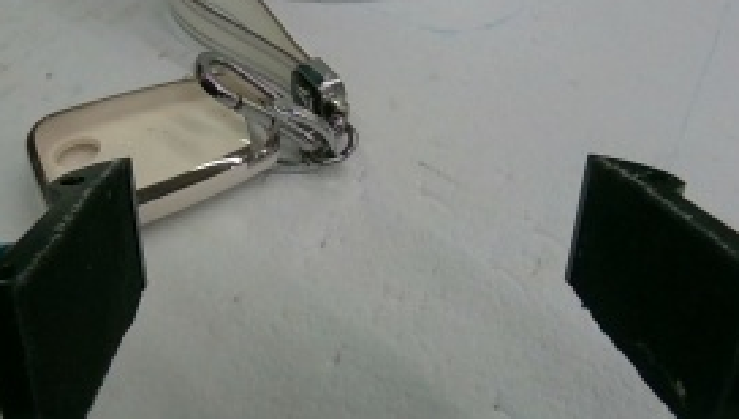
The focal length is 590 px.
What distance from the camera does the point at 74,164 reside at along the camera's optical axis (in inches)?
5.78

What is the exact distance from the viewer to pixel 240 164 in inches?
6.15

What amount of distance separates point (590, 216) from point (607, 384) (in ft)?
0.192

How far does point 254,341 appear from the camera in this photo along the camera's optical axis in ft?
0.448

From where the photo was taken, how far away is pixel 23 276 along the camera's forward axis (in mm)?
65

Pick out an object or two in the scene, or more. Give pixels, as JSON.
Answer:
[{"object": "car key fob", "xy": [142, 151]}]

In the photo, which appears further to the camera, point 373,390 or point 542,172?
point 542,172

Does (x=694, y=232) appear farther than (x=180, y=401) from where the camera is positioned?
No

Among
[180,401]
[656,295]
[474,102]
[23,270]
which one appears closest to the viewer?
[23,270]

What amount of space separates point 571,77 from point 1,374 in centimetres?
20.4

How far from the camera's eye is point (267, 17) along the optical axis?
191 mm

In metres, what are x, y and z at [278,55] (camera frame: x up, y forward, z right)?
(0.048, 0.184, -0.029)

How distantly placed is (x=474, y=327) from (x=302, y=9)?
0.467 feet

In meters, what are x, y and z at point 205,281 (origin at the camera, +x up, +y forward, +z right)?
(-0.018, 0.145, -0.041)

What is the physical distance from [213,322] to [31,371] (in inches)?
2.85

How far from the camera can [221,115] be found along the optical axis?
16.4cm

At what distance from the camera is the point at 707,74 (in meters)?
0.232

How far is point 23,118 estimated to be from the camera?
17.2 cm
